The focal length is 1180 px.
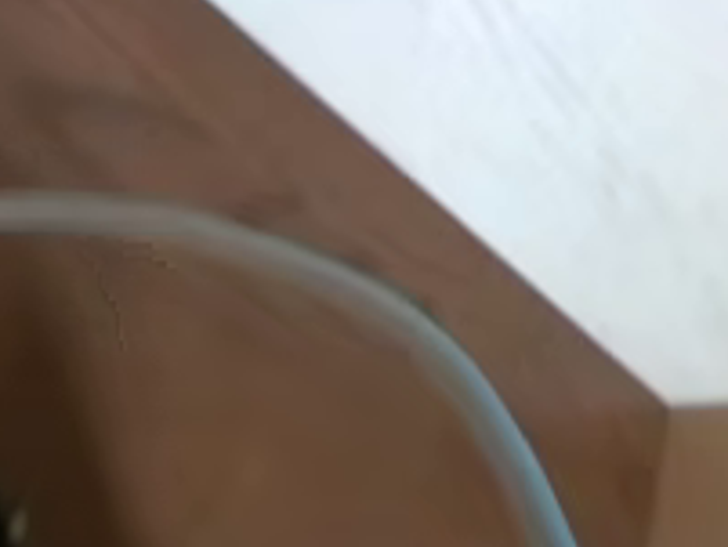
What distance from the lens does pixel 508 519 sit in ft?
2.834

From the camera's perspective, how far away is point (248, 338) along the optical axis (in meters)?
0.673

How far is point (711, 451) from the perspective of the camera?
1043 mm

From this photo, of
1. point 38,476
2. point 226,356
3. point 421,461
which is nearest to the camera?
point 38,476

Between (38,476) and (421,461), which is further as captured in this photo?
(421,461)

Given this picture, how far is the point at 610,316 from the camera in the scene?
3.054 feet

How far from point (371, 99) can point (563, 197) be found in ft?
0.471

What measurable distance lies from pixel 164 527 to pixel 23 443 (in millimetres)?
91

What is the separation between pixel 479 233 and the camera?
84.6 cm

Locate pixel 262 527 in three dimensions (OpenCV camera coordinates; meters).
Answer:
(-0.052, 0.139, 0.669)

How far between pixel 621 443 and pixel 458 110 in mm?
431

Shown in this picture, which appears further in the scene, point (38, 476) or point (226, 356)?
point (226, 356)

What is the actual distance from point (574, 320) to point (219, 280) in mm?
385

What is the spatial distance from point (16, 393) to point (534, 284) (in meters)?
0.450

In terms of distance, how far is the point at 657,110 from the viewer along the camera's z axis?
2.133 ft

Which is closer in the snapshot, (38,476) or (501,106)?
(38,476)

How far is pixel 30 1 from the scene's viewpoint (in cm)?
58.2

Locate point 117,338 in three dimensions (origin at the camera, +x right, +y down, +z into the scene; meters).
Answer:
(-0.112, 0.032, 0.604)

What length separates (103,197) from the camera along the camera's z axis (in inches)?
23.75

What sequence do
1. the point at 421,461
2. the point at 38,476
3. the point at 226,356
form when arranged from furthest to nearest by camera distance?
the point at 421,461, the point at 226,356, the point at 38,476

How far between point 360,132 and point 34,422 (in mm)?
282

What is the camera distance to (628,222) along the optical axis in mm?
781

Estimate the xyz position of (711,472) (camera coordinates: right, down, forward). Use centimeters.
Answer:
(31.4, 18.2, 103.3)
